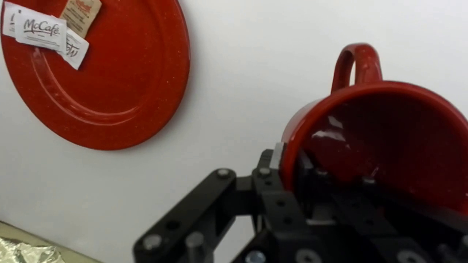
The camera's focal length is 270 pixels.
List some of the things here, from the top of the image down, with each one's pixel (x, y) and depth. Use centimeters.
1. white sugar packet: [32, 27], 35.0 cm
2. white sugar packet: [77, 47], 35.4 cm
3. red plate: [131, 80], 35.4 cm

